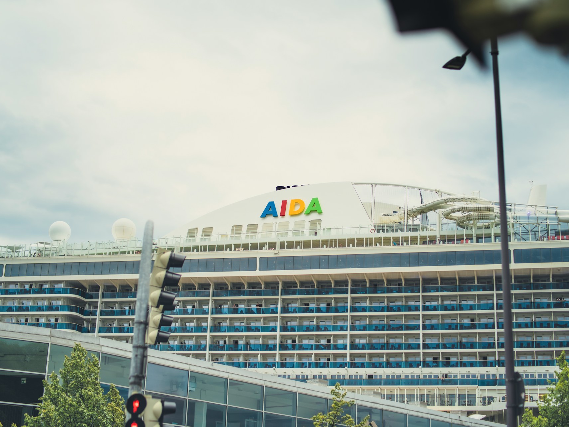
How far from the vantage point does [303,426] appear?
42.4 metres

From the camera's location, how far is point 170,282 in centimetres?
1632

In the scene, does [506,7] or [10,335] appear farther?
[10,335]

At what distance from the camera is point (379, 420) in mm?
44926

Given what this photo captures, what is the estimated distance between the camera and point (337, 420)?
4036cm

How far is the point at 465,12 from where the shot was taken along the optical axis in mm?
3958

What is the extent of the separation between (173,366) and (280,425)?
7.71m

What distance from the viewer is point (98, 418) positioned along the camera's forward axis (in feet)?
102

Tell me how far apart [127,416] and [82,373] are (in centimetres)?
1624

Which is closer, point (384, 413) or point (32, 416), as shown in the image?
point (32, 416)

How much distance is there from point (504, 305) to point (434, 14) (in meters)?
11.8

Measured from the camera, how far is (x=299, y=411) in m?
42.5

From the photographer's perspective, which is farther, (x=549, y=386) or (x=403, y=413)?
(x=549, y=386)

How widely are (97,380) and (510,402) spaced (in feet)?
76.7

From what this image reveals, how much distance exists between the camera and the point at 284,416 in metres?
41.8

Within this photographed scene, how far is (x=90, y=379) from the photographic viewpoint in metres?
32.4

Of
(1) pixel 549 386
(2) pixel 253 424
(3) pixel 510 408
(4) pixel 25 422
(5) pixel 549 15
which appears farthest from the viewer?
(1) pixel 549 386

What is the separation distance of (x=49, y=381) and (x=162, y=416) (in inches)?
902

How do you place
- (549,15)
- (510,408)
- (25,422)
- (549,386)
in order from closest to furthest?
1. (549,15)
2. (510,408)
3. (25,422)
4. (549,386)

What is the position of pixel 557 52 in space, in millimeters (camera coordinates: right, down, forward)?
(1582, -933, 4135)

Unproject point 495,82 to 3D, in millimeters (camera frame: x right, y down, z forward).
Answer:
(4694, -2908, 15907)

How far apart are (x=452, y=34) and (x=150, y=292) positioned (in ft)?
43.1

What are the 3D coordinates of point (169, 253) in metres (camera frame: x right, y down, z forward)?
(-2.60, 0.89, 16.30)
